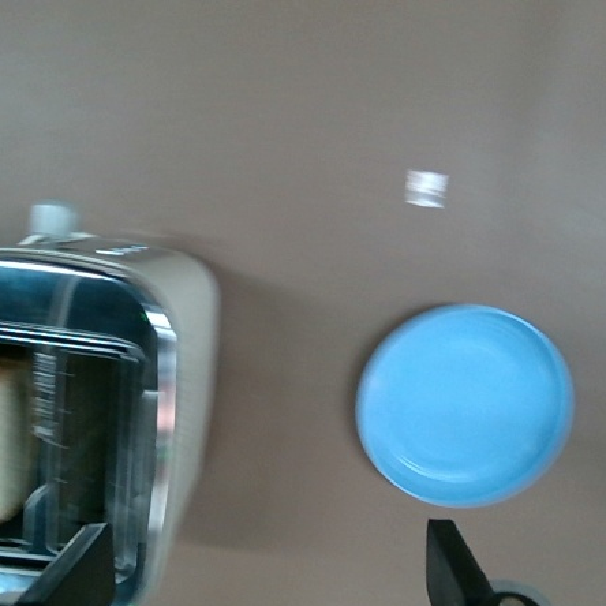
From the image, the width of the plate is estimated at 20.6 cm.
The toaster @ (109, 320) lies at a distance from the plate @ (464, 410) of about 34.9 cm.
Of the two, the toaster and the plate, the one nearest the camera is the toaster.
